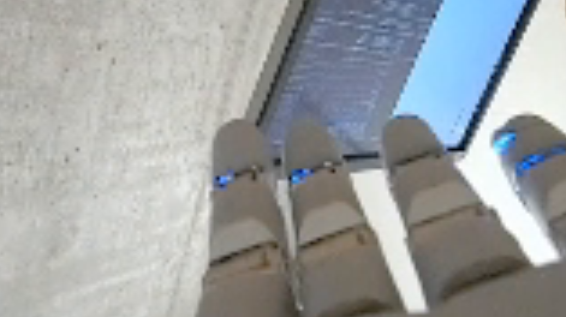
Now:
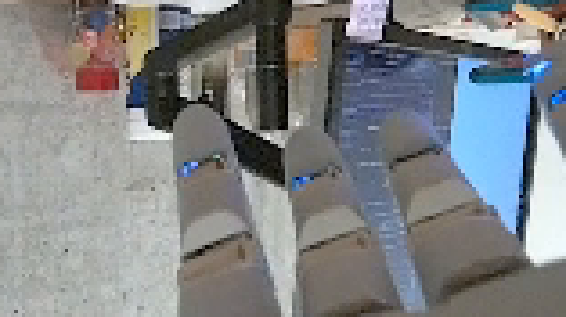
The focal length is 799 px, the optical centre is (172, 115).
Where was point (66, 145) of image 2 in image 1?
out of view
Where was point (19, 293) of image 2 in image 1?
out of view
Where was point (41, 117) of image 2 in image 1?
out of view
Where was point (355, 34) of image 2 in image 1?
out of view
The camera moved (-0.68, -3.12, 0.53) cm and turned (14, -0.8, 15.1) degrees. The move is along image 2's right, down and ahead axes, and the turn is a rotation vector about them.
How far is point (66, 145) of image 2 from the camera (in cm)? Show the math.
Match in image 1: out of view, so can't triangulate
Depth by eye: about 137.3 cm
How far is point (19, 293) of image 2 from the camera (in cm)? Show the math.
Match in image 1: out of view, so can't triangulate
Depth by eye: about 127.9 cm
